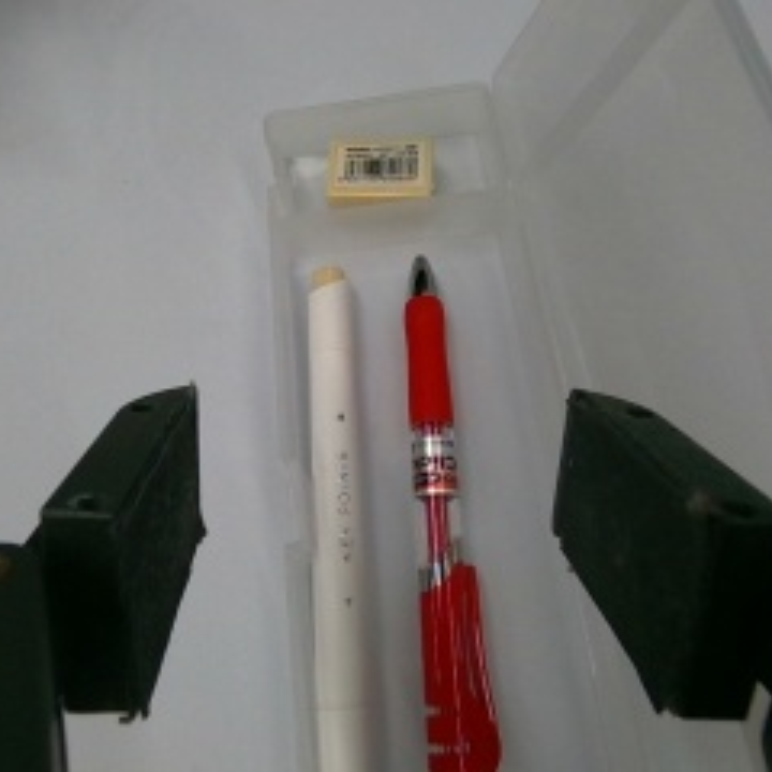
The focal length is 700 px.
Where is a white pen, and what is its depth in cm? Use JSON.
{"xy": [339, 500], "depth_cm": 17.7}
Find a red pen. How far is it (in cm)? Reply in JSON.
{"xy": [461, 712], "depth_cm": 15.7}
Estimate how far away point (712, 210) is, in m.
0.166
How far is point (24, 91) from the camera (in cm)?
27.3
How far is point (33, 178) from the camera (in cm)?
25.4
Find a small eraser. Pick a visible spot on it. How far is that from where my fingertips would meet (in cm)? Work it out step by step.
Where the fingertips would meet: at (366, 426), depth ≈ 11.2 cm
Small eraser: at (381, 168), depth ≈ 21.6 cm
Ahead = object depth - fingertip depth = 21.6 - 11.2 = 10.4 cm
Right of the fingertips ≈ 1.3 cm
Down from the fingertips ≈ -7.4 cm
Straight-line distance = sqrt(ahead^2 + right^2 + down^2) = sqrt(10.4^2 + 1.3^2 + (-7.4)^2) = 12.8 cm
